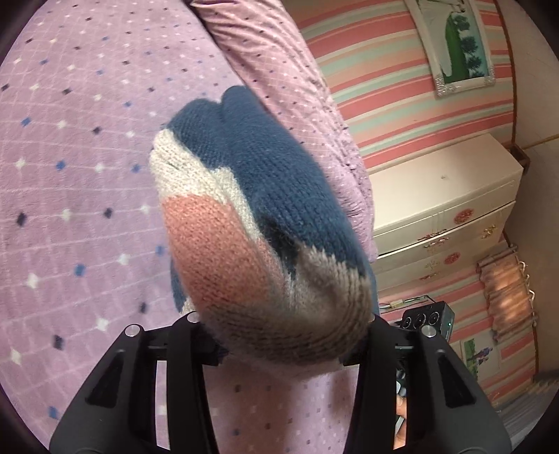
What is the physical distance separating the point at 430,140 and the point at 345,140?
52.18 inches

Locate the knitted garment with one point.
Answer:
[265,223]

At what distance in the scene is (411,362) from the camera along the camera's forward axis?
0.063 m

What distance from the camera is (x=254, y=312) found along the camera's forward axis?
7.7 cm

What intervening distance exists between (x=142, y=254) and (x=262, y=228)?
0.355 feet

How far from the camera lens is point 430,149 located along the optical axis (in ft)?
4.972

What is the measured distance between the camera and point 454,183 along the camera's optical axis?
1.253 meters

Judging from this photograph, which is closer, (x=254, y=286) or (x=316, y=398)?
(x=254, y=286)

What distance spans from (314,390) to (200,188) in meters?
0.354

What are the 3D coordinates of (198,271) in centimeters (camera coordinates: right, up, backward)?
(-3.1, -1.8, -7.8)

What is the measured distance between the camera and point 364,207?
88.0cm

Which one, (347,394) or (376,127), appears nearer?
(347,394)

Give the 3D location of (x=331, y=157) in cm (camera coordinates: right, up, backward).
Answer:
(16.1, 20.6, -63.7)

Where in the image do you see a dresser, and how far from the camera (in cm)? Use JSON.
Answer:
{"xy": [444, 199], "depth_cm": 125.0}

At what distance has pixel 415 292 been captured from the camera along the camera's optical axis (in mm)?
2271

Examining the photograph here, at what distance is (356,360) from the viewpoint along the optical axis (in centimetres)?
7.0

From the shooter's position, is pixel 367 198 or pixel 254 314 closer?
pixel 254 314

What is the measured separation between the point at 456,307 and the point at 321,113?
111.20 inches

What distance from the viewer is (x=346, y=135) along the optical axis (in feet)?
2.623
